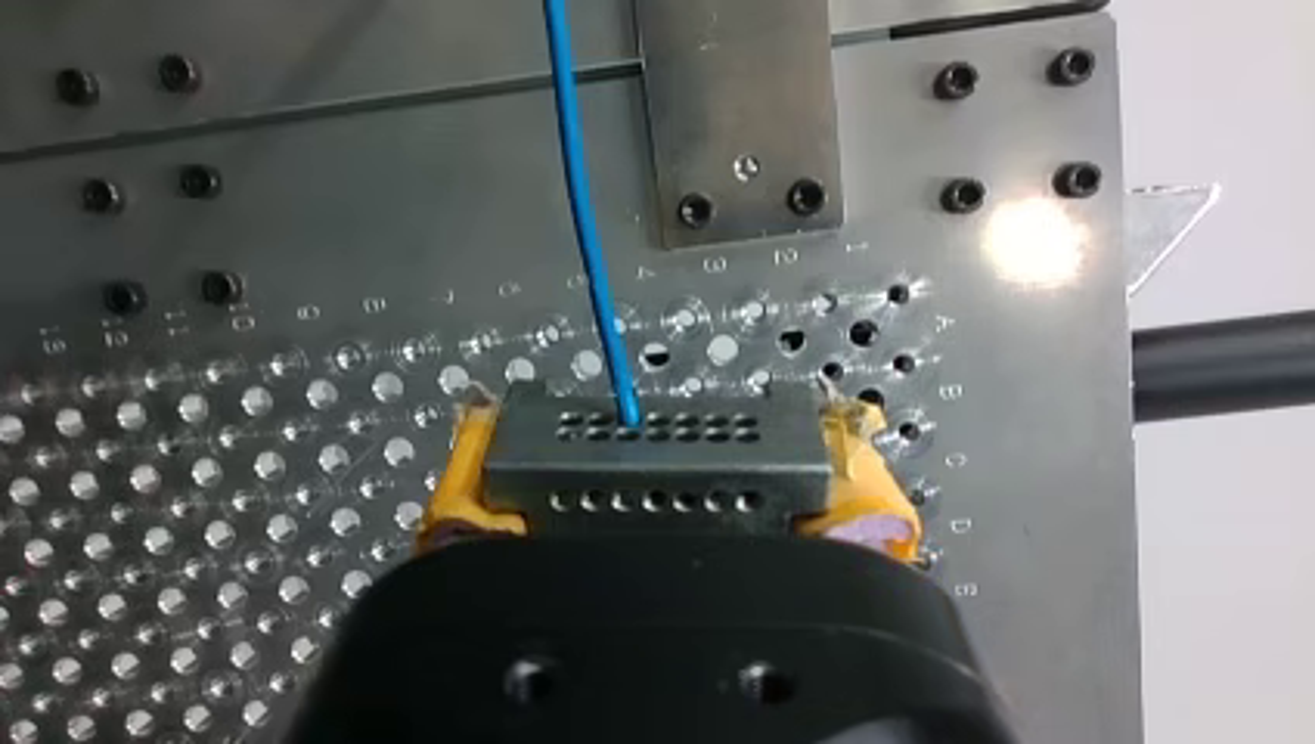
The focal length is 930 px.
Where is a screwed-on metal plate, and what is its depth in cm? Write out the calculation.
Location: (745, 106)
Edges: (646, 126), (837, 103)
Size in the image = sqrt((837 - 646)^2 + (126 - 103)^2) = 192 px
Real size: about 5.6 cm
Depth = focal length * real size / size in the image = 930 * 5.6 / 192 = 27.1 cm
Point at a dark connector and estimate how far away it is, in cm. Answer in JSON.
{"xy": [652, 441], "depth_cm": 11.8}
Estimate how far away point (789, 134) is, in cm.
27.4
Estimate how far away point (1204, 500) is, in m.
0.315
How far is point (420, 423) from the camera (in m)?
0.290
